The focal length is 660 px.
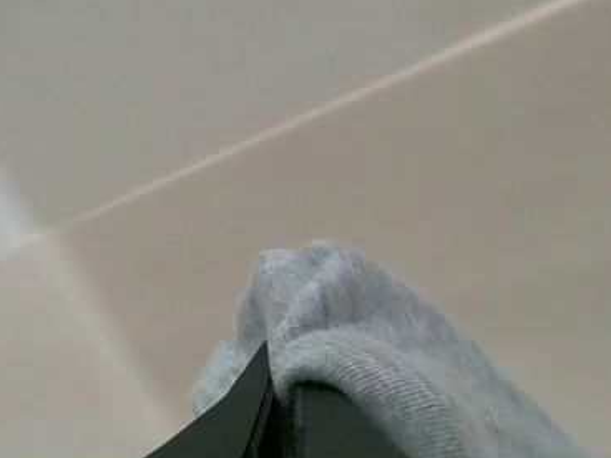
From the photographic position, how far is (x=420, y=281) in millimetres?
747

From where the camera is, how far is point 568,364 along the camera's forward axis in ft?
2.330

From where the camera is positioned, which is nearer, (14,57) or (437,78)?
(437,78)

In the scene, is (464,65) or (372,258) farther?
(372,258)

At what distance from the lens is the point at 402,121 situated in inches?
26.31

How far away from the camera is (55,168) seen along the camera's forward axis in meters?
0.937

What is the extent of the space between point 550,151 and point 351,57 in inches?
8.45

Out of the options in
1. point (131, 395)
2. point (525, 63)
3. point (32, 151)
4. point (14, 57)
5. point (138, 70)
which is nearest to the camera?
point (525, 63)

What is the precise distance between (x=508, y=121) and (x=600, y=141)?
3.27 inches

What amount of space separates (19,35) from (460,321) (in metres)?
0.655

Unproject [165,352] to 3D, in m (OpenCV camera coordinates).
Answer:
(-0.224, 0.198, 1.040)

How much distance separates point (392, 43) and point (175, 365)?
0.643 m

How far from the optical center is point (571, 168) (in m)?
0.610

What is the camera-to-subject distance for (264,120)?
74.3 centimetres

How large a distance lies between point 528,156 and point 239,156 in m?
0.331

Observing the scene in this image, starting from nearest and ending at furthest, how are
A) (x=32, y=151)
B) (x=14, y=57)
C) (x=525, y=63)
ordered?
(x=525, y=63), (x=14, y=57), (x=32, y=151)

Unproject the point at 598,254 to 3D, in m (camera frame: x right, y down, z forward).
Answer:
(0.288, 0.025, 0.636)

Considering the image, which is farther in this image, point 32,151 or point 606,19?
point 32,151

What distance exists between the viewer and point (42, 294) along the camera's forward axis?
982 mm

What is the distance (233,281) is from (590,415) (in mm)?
475

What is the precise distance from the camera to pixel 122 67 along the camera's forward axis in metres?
0.798

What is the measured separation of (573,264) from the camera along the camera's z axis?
65.3 cm

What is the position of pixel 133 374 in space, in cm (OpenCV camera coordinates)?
(-28.5, 24.1, 107.4)
